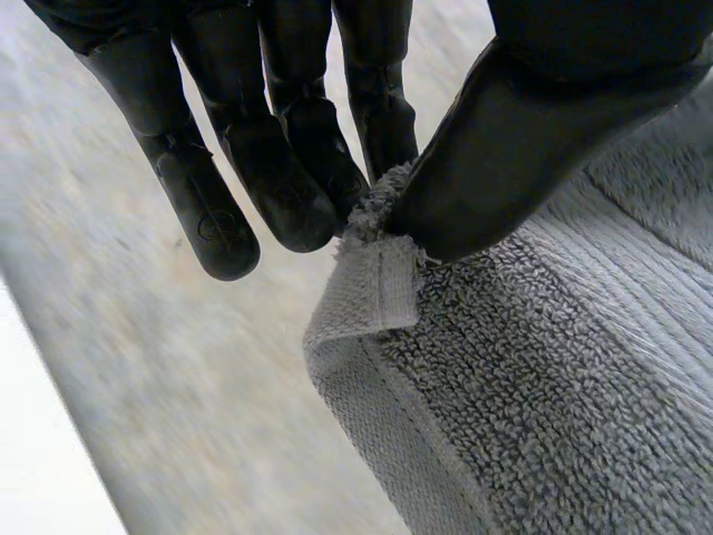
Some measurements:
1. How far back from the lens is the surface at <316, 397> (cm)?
50.5 centimetres.
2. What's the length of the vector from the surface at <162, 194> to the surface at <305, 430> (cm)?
31.8 centimetres.
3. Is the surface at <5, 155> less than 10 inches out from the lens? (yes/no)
No.
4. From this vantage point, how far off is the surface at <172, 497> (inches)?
18.8 inches.
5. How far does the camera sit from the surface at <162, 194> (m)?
0.502 metres.
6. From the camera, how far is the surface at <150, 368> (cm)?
48.6 centimetres.
